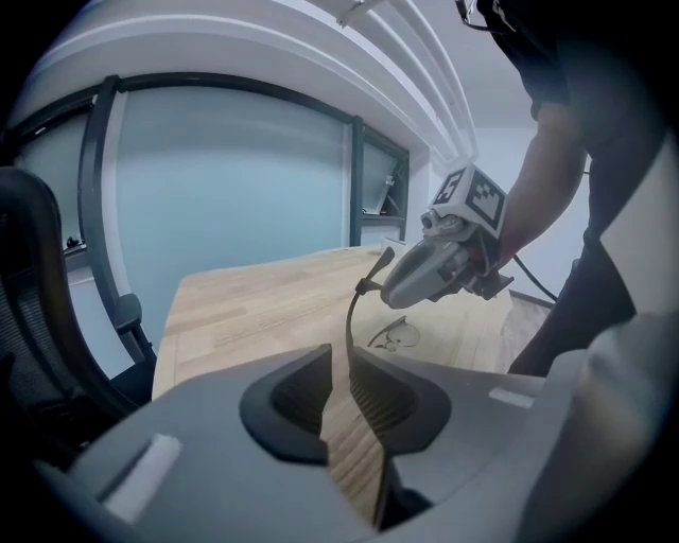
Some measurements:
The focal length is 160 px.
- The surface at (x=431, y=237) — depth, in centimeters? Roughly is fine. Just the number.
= 21
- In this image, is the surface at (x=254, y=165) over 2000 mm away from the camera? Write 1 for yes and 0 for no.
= 0
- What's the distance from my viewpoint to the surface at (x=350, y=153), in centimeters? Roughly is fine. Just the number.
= 121
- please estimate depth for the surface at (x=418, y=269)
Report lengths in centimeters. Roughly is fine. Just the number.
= 17
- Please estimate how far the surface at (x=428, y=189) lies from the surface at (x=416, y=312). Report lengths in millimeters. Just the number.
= 1950
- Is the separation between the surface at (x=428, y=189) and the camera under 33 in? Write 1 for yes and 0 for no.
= 0
